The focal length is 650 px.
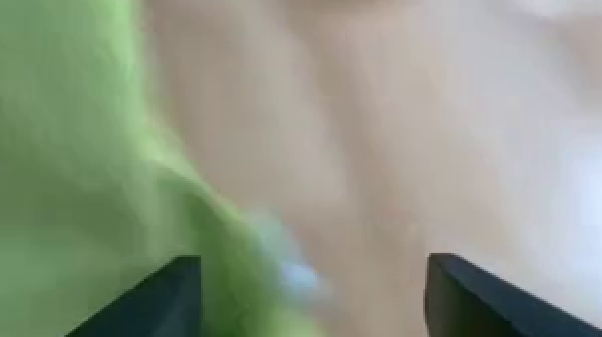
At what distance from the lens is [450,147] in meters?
0.191

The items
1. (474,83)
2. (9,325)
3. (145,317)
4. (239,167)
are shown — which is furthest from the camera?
(474,83)

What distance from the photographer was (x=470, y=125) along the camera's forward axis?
196 millimetres

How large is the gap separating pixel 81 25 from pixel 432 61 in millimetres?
103

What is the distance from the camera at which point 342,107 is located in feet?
0.596

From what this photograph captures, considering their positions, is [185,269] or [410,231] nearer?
[185,269]

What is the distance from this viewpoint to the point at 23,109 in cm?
13.9

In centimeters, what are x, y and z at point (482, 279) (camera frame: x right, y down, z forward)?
(2.6, 1.6, 9.5)

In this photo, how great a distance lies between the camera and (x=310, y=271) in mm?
165

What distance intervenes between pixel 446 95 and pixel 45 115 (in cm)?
11.4

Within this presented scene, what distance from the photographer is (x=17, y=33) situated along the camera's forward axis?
0.464 ft

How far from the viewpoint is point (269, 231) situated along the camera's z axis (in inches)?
6.45

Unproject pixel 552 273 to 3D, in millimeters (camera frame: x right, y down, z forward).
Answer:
(72, 31, 192)

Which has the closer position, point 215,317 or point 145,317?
point 145,317

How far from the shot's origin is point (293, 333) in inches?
6.20

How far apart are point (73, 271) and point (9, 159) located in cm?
2.8

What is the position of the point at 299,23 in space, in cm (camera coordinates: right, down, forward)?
(-0.1, -4.1, 18.4)

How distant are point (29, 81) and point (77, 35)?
1.6 centimetres

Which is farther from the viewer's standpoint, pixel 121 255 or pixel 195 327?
pixel 121 255

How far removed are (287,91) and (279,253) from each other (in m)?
0.044

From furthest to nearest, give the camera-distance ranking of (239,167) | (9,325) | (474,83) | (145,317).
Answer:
(474,83)
(239,167)
(9,325)
(145,317)

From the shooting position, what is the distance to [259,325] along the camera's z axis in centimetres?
15.2

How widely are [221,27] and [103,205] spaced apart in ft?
0.198
